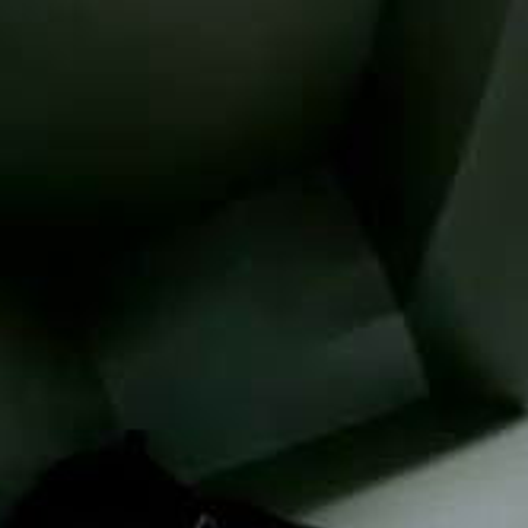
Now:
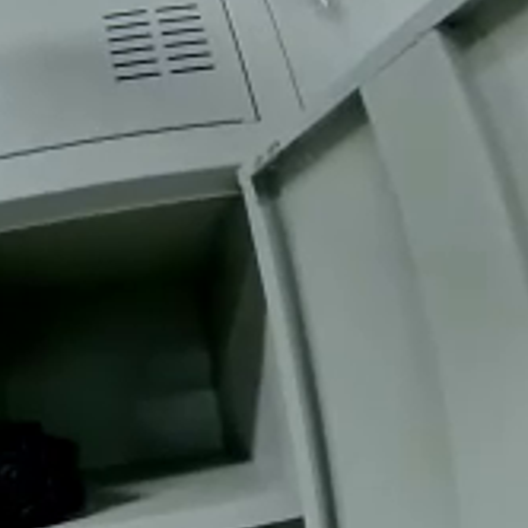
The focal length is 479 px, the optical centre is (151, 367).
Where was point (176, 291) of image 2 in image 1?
[310, 175]
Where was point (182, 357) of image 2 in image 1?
[343, 276]
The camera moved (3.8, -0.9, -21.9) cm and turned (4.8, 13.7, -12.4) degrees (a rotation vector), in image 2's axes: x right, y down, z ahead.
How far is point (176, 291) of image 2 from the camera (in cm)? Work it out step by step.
Match in image 1: (310, 175)
Lens distortion: too large to triangulate
Depth by eye ≈ 67.6 cm
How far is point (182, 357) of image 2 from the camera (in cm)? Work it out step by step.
Match in image 1: (343, 276)
Lens distortion: too large to triangulate
Depth by eye ≈ 67.1 cm
